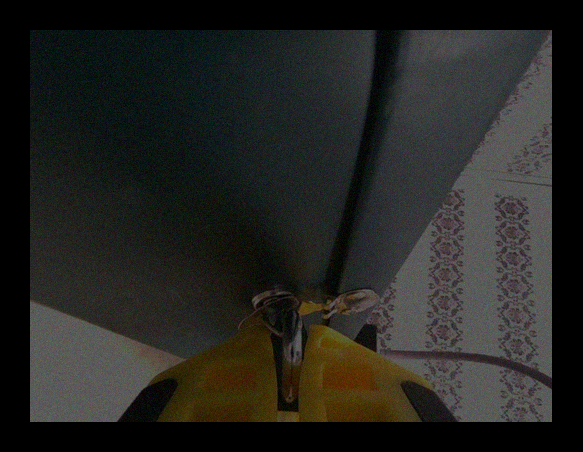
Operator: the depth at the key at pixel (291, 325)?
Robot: The distance from the camera to the key at pixel (291, 325) is 80 millimeters.
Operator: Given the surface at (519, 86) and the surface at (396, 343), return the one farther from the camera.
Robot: From the camera's viewpoint, the farther of the surface at (519, 86) and the surface at (396, 343) is the surface at (396, 343).
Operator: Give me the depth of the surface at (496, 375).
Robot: The camera is separated from the surface at (496, 375) by 595 millimeters.
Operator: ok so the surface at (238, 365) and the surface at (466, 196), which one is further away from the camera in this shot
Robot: When the surface at (238, 365) and the surface at (466, 196) are compared by camera distance, the farther is the surface at (466, 196).
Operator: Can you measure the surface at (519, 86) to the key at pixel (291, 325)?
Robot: The estimated distance from the key at pixel (291, 325) to the surface at (519, 86) is 636 millimeters.
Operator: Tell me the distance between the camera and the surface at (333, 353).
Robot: The range from the camera to the surface at (333, 353) is 74 millimeters.
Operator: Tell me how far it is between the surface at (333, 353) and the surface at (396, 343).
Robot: In the real scene, the surface at (333, 353) and the surface at (396, 343) are separated by 630 millimeters, point to point.
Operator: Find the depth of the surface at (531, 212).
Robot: The picture puts the surface at (531, 212) at a depth of 707 millimeters.
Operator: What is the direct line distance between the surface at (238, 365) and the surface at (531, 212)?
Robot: The direct distance between the surface at (238, 365) and the surface at (531, 212) works out to 849 millimeters.
